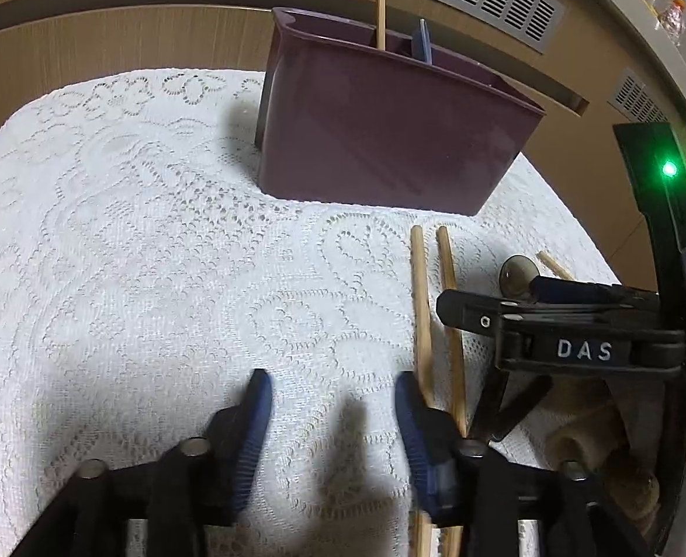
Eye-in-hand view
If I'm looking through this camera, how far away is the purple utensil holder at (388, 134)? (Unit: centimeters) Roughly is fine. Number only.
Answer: 20
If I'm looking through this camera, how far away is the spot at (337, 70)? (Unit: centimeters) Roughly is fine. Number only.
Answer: 16
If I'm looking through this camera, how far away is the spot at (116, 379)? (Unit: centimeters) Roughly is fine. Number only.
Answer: 12
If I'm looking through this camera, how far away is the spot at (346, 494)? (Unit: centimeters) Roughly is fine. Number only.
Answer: 12
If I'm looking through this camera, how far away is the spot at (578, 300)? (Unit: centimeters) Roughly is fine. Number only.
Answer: 17
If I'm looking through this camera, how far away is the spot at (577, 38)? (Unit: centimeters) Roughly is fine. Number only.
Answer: 33
